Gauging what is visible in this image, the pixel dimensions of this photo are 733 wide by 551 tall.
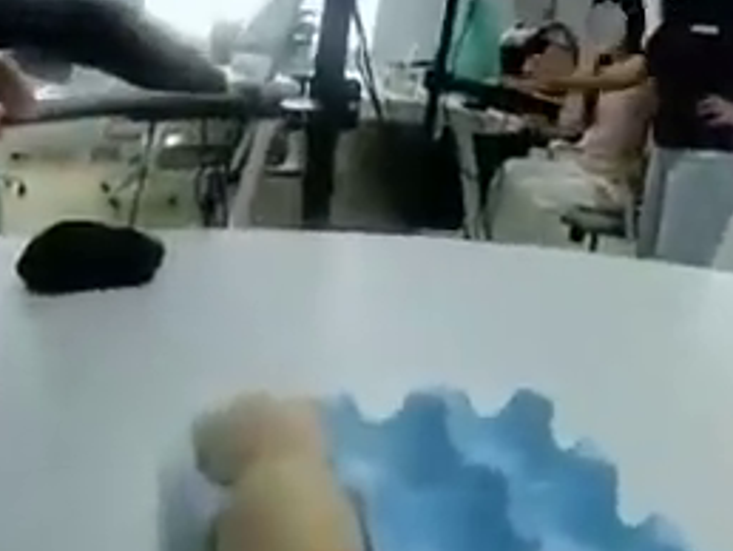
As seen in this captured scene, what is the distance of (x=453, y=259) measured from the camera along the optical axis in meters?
0.496

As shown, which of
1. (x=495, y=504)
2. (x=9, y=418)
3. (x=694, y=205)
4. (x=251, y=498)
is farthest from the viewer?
(x=694, y=205)

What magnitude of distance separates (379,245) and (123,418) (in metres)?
0.294

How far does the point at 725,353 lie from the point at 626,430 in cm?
19.3

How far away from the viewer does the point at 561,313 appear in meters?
0.423

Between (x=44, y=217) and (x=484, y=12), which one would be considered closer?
(x=484, y=12)

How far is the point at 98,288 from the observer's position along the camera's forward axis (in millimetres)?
359

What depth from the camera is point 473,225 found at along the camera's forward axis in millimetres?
2175

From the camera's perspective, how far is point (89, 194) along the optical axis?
10.041 feet

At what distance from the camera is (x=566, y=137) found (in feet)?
7.238

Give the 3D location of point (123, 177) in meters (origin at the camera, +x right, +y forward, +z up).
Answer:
(-1.444, 3.372, 0.634)

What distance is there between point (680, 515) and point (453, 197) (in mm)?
1991

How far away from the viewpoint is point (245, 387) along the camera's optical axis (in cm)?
27.9

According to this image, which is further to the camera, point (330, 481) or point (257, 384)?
point (257, 384)

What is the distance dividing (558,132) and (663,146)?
0.593 metres

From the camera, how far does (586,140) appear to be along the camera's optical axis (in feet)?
6.851

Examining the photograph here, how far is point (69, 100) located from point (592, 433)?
45.8 cm

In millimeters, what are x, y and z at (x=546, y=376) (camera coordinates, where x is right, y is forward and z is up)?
(104, 330, -56)

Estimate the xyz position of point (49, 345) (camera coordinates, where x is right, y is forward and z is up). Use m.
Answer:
(-0.171, 0.290, -0.031)

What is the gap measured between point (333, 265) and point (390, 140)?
1680mm

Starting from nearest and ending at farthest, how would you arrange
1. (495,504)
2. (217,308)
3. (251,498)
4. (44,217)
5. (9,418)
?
(251,498) < (495,504) < (9,418) < (217,308) < (44,217)

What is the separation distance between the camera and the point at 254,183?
1.850m

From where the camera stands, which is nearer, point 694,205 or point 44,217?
point 694,205
